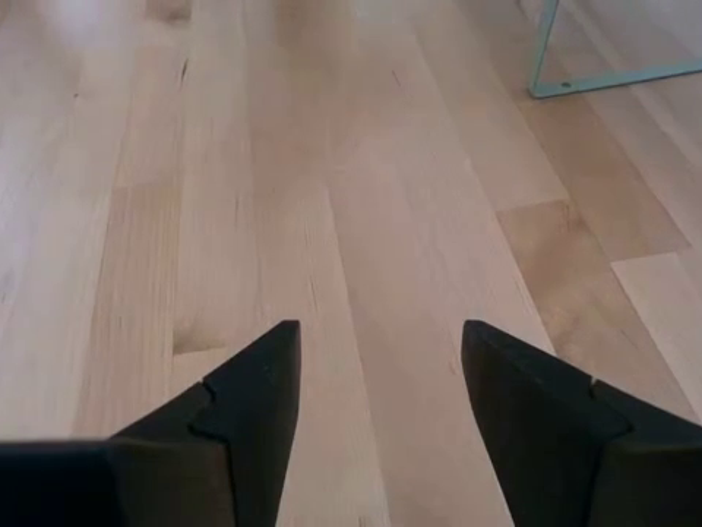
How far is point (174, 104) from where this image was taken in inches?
14.21

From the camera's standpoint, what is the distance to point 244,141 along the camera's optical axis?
33.2 cm

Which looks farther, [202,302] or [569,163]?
[569,163]

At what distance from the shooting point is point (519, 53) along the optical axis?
36.6cm

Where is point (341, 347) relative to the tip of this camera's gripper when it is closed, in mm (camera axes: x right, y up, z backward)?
(-14, -24, -130)

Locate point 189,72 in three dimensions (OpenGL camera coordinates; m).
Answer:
(-0.132, 0.156, -0.384)

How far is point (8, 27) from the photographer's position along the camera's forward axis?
1.469ft

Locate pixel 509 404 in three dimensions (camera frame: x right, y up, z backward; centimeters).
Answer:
(2.8, -2.5, -8.5)

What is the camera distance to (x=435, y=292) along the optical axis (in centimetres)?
25.3

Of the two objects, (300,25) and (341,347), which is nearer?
(341,347)

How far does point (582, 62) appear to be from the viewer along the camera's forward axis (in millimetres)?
355

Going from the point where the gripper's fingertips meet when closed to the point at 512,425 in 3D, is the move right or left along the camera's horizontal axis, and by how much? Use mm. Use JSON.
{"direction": "right", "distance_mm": 20}

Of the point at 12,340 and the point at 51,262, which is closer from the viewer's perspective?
the point at 12,340

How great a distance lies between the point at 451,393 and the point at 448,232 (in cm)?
9.5

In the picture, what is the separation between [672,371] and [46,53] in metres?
0.523

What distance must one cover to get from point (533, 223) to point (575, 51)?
17.7 centimetres

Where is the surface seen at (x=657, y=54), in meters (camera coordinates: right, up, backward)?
(0.228, 0.155, -0.354)

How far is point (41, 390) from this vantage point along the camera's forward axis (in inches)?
9.30

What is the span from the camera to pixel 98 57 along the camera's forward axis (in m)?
0.406

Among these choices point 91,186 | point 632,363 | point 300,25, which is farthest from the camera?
point 300,25

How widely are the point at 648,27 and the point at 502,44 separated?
0.116 meters

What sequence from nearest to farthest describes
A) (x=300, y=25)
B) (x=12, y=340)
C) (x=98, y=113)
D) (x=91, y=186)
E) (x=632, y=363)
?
(x=632, y=363) → (x=12, y=340) → (x=91, y=186) → (x=98, y=113) → (x=300, y=25)

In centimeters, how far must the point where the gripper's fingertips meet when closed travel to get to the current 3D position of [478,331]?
2.1

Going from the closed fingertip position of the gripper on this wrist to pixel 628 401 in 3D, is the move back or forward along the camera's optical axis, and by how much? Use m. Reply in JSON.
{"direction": "back", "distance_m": 0.039}

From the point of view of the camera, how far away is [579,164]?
0.297 metres

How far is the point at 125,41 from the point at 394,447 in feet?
1.348

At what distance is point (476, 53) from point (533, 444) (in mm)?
357
